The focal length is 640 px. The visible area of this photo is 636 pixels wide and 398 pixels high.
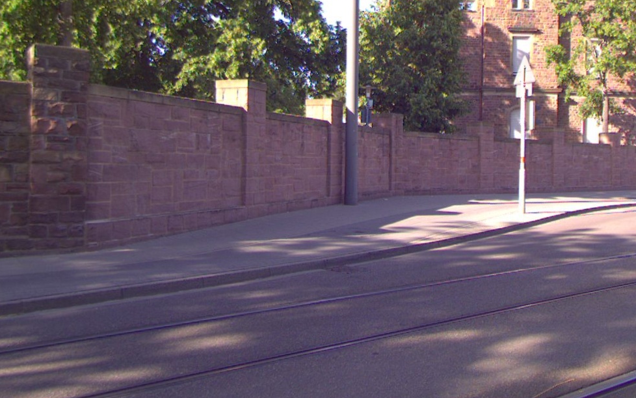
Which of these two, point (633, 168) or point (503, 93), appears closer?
point (633, 168)

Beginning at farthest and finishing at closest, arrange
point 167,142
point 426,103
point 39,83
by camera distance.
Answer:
point 426,103 → point 167,142 → point 39,83

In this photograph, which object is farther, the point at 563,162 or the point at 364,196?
the point at 563,162

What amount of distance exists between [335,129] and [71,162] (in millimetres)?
8881

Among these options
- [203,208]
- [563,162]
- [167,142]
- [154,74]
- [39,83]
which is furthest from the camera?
[154,74]

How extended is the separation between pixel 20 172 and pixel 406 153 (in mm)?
14692

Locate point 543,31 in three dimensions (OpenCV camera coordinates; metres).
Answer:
(15.32, -10.91, 42.08)

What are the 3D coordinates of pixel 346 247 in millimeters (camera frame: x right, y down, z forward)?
(453, 701, 9883)

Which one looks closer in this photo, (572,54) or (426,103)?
(426,103)

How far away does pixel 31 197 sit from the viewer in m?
8.99

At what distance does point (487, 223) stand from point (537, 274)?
494 cm

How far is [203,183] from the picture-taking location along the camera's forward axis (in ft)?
39.3

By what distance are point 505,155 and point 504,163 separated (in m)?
0.33

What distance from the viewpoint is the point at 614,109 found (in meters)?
43.0

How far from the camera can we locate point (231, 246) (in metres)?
9.49

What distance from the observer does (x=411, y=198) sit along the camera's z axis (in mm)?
18453

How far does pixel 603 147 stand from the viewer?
2950cm

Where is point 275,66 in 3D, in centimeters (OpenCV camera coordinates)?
(-219, -656, 3293)

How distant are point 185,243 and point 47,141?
2.35m

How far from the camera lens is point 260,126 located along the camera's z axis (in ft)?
44.2

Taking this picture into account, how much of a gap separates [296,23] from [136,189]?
22864 mm

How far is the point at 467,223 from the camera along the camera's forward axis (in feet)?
43.0

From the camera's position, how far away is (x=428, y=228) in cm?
1206
